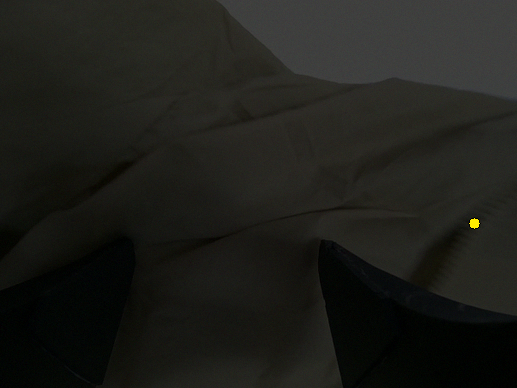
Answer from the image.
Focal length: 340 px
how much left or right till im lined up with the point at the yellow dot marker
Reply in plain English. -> Around 133 mm to the right.
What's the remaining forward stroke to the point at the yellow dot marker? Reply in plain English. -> 27 mm.
